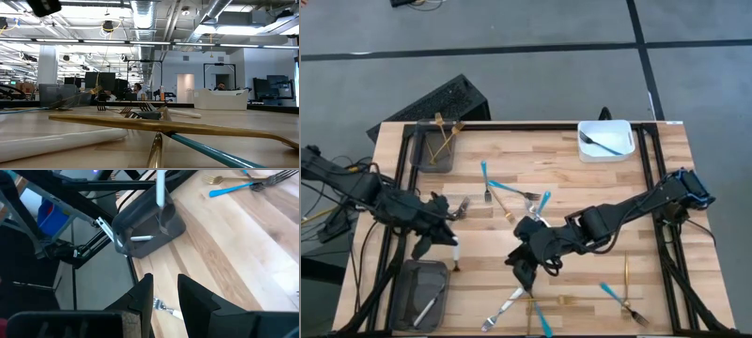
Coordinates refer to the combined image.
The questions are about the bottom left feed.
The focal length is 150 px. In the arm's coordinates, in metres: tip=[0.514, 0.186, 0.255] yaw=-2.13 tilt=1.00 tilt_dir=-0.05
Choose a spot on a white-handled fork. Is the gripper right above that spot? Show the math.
White-handled fork: at (164, 306)
Spot straight below the gripper: (237, 311)
Offset right in the image ≈ -0.154 m
Offset up in the image ≈ 0.022 m
Image right, in the arm's axes = (cos(yaw), sin(yaw)) = (cos(-2.13), sin(-2.13)) = (-0.531, -0.848)
Image up, in the arm's axes = (-sin(yaw), cos(yaw)) = (0.848, -0.531)
Move = offset right × image right + offset up × image up = -0.154 × (-0.531, -0.848) + 0.022 × (0.848, -0.531) = (0.100, 0.119) m
Target = tip + move = (0.514, 0.186) + (0.100, 0.119) = (0.614, 0.305) m
Length of the move = √(0.100² + 0.119²) = 0.155 m
Lined up (within 0.02 m)? 0.155 ≥ 0.02, so no
